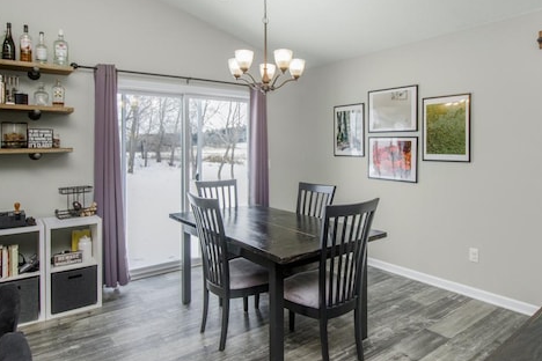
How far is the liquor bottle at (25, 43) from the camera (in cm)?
312.5
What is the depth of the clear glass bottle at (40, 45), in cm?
321.3
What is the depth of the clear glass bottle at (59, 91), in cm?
334.0
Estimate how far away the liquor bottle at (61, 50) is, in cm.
328.9
